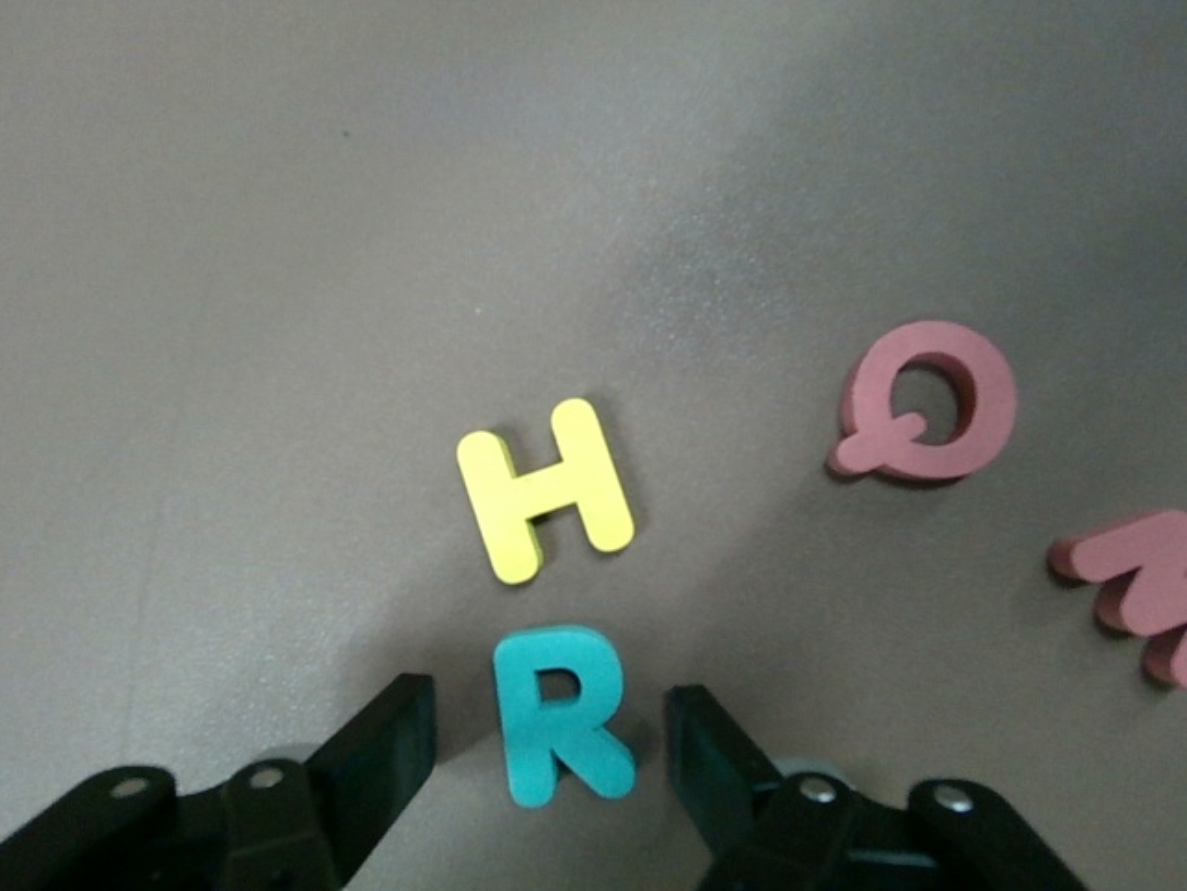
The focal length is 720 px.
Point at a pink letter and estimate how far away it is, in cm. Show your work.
Location: (880, 440)
Opposite edges: (844, 394), (1016, 407)
Span in the image = sqrt((1016 - 844)**2 + (407 - 394)**2) = 172 px
True span ~ 3.4 cm
Depth = focal length * true span / span in the image = 720 * 3.4 / 172 = 14.2 cm
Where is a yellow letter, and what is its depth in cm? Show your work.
Location: (509, 500)
Opposite edges: (474, 514), (612, 468)
Span in the image = sqrt((612 - 474)**2 + (514 - 468)**2) = 145 px
True span ~ 2.9 cm
Depth = focal length * true span / span in the image = 720 * 2.9 / 145 = 14.4 cm
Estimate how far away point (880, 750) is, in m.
0.14
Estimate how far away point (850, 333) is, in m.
0.15
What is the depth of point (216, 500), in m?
0.15
